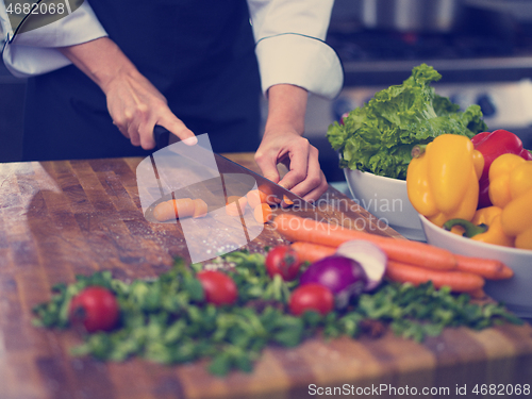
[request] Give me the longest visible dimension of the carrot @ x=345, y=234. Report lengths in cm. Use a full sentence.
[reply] The longest side of the carrot @ x=345, y=234 is approximately 21.4 cm.
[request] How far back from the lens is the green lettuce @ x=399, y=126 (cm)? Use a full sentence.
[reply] The range from the camera to the green lettuce @ x=399, y=126 is 99.5 cm.
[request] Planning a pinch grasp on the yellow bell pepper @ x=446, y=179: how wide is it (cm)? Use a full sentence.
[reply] The width across the yellow bell pepper @ x=446, y=179 works out to 8.2 cm.
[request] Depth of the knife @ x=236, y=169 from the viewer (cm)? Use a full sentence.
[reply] The knife @ x=236, y=169 has a depth from the camera of 106.0 cm.
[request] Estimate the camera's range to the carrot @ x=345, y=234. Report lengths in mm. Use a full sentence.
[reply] Measured from the camera, the carrot @ x=345, y=234 is 888 mm away.
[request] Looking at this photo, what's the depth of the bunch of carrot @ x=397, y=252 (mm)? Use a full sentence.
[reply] The bunch of carrot @ x=397, y=252 lies at roughly 851 mm from the camera.
